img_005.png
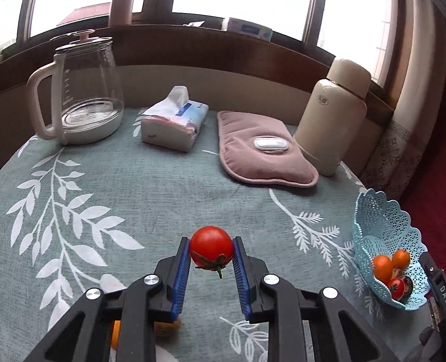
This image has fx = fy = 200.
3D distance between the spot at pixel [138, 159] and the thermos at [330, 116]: 34.1cm.
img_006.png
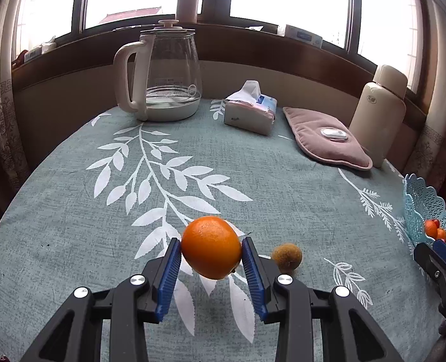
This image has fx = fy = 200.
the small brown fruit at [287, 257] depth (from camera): 14.1cm.
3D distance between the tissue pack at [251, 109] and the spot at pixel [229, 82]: 24.0cm.
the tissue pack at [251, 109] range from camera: 33.8cm.
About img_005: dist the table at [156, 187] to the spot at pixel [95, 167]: 10.3cm.
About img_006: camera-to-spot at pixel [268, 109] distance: 33.8cm.
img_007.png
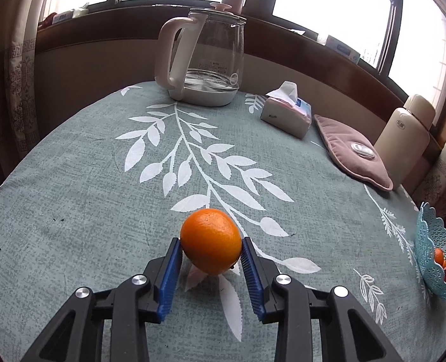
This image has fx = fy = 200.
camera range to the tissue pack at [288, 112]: 32.3cm.
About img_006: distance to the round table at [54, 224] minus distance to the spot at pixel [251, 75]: -36.8cm.
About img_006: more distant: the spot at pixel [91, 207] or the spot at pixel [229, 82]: The spot at pixel [229, 82].
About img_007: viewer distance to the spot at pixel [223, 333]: 9.2cm.
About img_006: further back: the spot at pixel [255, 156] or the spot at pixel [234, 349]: The spot at pixel [255, 156].
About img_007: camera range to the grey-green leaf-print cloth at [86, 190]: 13.8cm.
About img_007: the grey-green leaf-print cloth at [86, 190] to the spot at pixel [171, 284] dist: 11.6cm.
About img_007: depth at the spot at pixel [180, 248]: 10.9cm.
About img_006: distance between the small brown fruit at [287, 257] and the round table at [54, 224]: 22.2cm.
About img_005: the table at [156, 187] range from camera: 23.8cm.
